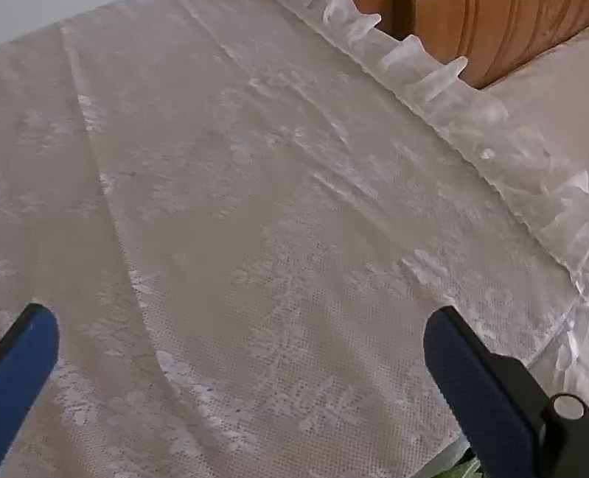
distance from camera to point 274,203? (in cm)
Roughly 34.6 centimeters from the viewpoint.
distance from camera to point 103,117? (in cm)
Roughly 38.4 centimeters from the viewpoint.
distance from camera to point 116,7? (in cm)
Roughly 48.5 centimeters from the viewpoint.
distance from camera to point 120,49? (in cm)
Roughly 43.9 centimeters from the viewpoint.
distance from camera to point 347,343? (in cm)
Roughly 29.0 centimeters from the viewpoint.
